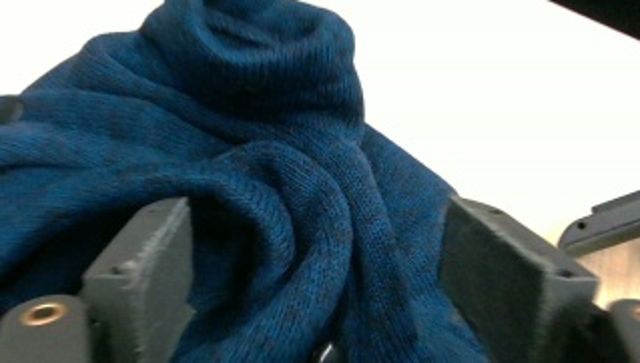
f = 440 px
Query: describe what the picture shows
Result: A close-up of bunched dark blue knit fabric between two dark gripper fingers, with a white surface behind it.
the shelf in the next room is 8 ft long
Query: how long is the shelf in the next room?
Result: 8 ft
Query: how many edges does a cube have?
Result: 12 edges
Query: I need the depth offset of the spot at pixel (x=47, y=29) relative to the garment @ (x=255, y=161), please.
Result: Just about 0.087 metres.
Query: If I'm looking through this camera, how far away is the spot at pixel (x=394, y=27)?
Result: 0.270 metres from the camera.
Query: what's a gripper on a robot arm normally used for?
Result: grasping and holding objects
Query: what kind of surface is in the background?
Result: a plain white surface
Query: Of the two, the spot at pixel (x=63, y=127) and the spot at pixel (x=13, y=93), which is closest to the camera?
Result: The spot at pixel (x=63, y=127) is in front.
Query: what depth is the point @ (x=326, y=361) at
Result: 0.113 metres, roughly.
